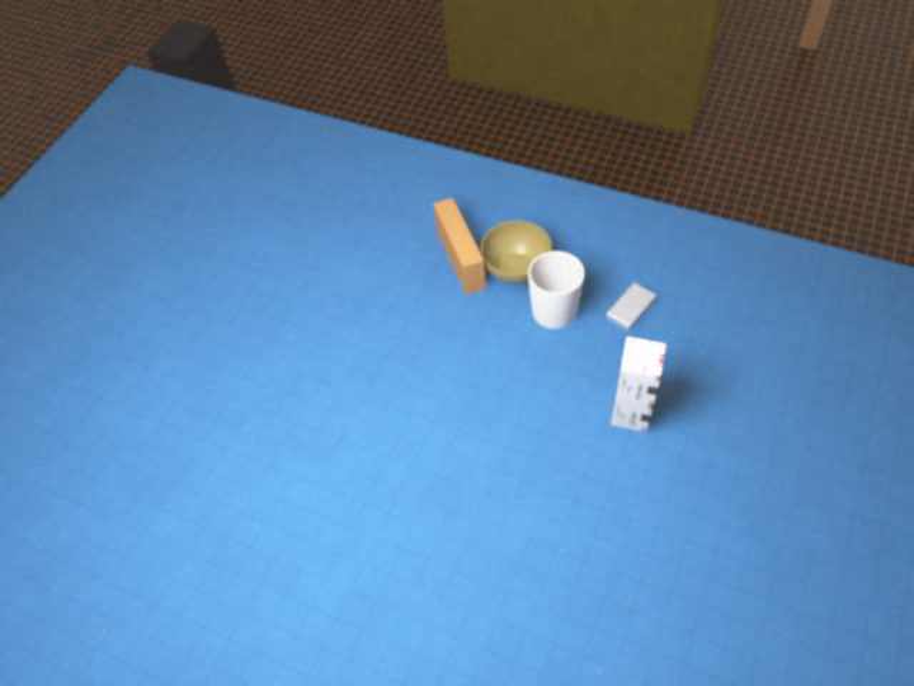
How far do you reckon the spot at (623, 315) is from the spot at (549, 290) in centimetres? ~10.0 centimeters
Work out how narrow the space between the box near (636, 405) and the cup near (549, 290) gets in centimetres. ~11.0 centimeters
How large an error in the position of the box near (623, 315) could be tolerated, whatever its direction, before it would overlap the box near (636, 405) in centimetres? ~9.3 centimeters
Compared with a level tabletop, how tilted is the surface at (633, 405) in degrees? ~90 deg
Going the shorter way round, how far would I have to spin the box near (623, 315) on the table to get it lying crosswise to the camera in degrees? ~50 deg
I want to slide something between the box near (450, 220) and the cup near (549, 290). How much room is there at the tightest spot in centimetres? ~6.3 centimeters
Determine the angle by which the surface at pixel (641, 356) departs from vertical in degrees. ~90 deg
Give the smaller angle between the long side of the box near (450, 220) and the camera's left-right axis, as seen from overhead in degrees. ~70 deg
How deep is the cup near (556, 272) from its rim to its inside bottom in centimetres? ~7.2 centimeters
